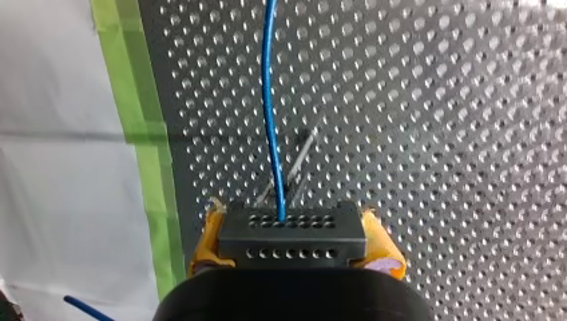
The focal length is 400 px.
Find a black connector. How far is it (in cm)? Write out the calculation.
Position in the image: (293, 230)
Edge pixels: (219, 237), (362, 233)
Apparent span = √((362 − 219)² + (237 − 233)²) = 143 px
Real span ≈ 4.1 cm
Distance from the camera = focal length × real span / apparent span = 400 × 4.1 / 143 = 11.5 cm
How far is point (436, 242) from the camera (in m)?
0.411
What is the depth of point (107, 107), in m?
0.431
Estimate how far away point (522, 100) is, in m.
0.344
